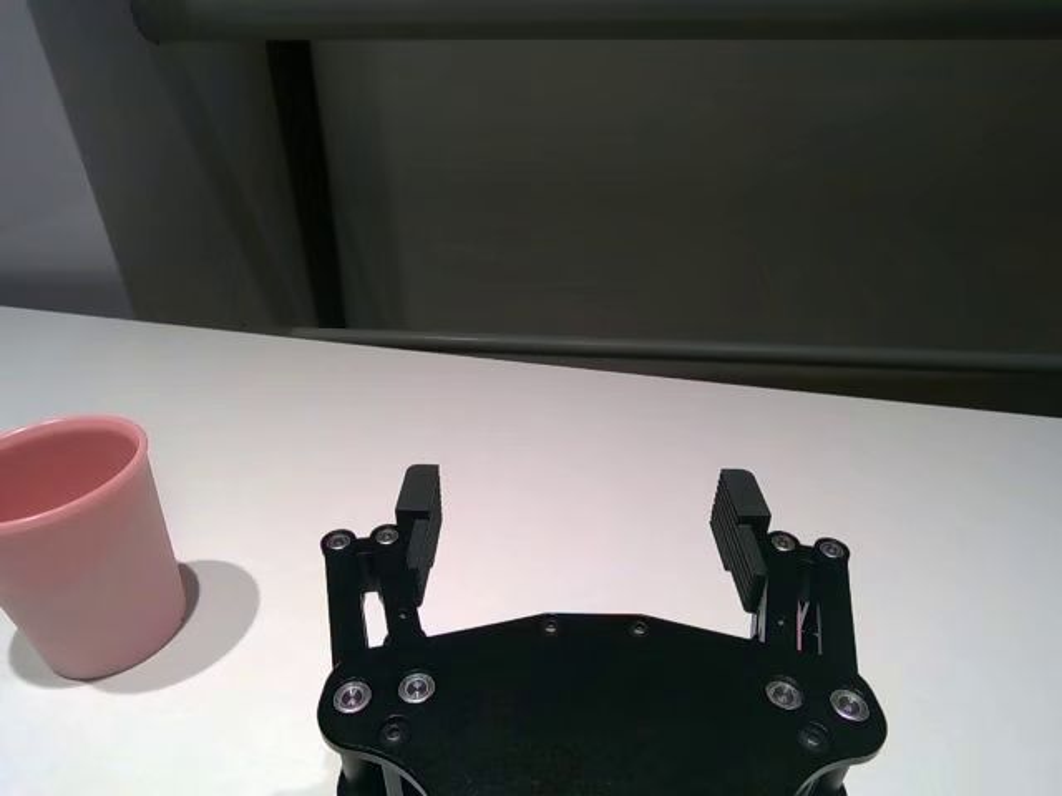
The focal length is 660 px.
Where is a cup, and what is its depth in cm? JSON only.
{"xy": [90, 579], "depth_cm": 22.8}
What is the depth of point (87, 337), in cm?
51.9
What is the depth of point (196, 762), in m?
0.22
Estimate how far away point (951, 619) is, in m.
0.28
